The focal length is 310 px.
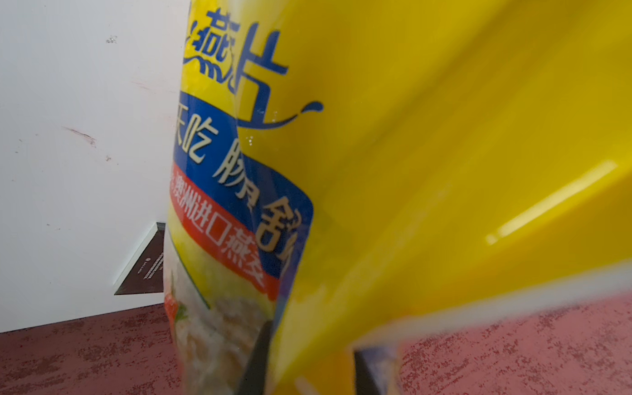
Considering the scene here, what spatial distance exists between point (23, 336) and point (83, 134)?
0.418m

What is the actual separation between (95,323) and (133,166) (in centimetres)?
38.6

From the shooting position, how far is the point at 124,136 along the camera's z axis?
0.996 ft

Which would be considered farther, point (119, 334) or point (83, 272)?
point (119, 334)

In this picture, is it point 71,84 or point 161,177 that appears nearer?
point 71,84

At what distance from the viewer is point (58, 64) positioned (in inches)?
9.12

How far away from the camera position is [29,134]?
25.9 centimetres

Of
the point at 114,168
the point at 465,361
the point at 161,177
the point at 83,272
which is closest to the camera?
the point at 114,168

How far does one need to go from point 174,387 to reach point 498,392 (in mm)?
551

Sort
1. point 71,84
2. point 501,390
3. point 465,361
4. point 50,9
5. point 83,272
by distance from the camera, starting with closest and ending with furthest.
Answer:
point 50,9
point 71,84
point 83,272
point 501,390
point 465,361

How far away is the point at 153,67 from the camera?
268mm

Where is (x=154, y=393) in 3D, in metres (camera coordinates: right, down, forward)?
(-0.281, 0.313, 0.552)

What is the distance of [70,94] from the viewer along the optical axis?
0.825 feet

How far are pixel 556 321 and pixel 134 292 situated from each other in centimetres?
64.2

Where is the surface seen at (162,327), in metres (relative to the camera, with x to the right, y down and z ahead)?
(-0.306, 0.237, 0.622)

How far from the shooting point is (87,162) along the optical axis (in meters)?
0.305

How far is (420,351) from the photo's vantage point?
64.2 centimetres

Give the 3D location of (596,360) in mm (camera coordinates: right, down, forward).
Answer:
(379, 202, 455)

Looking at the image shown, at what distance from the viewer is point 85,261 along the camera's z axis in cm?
40.6

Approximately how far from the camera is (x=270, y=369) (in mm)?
72

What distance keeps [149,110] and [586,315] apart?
2.016 feet

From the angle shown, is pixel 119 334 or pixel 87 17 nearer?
pixel 87 17

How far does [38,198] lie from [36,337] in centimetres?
33.1
